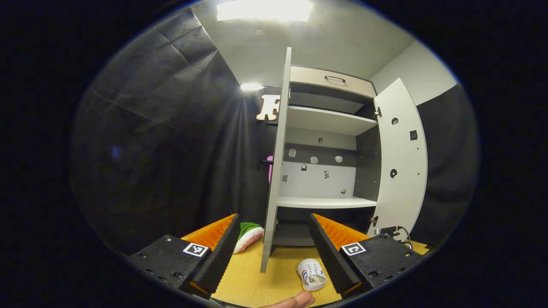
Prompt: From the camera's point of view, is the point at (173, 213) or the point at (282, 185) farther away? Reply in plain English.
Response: The point at (282, 185) is further.

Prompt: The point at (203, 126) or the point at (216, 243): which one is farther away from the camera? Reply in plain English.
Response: It's the point at (203, 126).

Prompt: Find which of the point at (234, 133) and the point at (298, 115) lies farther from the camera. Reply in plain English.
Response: I think the point at (234, 133).

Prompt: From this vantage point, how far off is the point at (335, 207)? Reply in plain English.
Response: It's roughly 45.8 cm from the lens.

